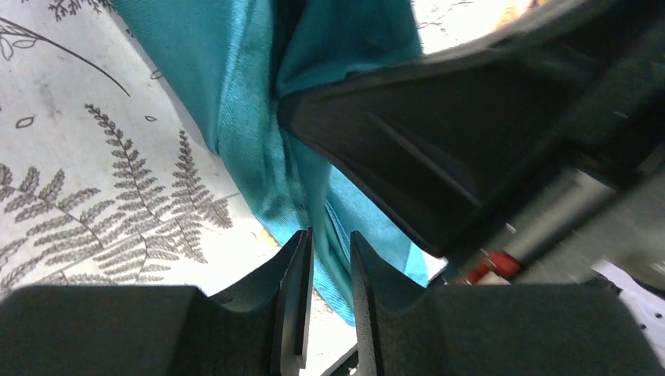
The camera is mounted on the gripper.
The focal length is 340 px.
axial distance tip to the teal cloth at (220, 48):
2 centimeters
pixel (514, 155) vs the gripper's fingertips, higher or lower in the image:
higher
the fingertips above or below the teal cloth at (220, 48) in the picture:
below
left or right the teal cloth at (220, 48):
left
